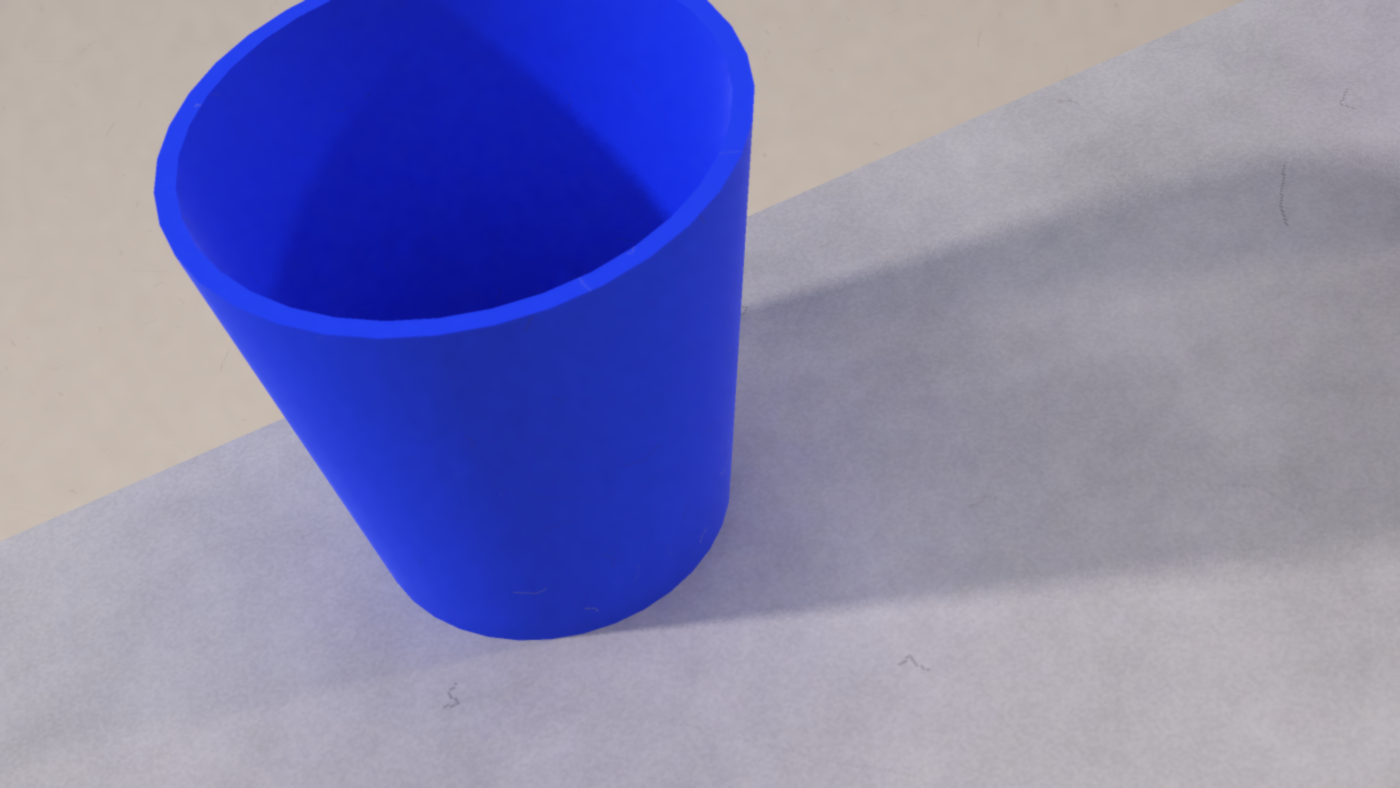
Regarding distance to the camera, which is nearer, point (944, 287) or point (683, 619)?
point (683, 619)

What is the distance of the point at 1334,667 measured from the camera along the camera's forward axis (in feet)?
0.971

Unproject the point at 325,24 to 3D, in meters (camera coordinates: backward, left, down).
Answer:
(-0.306, 0.055, -0.054)

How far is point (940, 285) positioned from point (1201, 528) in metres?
0.068

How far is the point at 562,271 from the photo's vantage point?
34.0 cm

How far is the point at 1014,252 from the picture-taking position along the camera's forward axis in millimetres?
363

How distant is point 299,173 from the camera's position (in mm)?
311

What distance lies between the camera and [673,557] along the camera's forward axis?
0.314 meters

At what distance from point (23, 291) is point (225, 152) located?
1.155 meters

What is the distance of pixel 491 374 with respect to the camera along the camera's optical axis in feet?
0.855

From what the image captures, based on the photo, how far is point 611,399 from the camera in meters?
0.274

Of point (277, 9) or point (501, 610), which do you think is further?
point (277, 9)

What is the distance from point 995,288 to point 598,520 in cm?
9.8

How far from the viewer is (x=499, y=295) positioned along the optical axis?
34.2cm

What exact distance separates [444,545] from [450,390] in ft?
0.133

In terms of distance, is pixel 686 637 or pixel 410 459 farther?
pixel 686 637

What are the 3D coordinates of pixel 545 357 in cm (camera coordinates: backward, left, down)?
(-26.1, 1.9, -0.5)
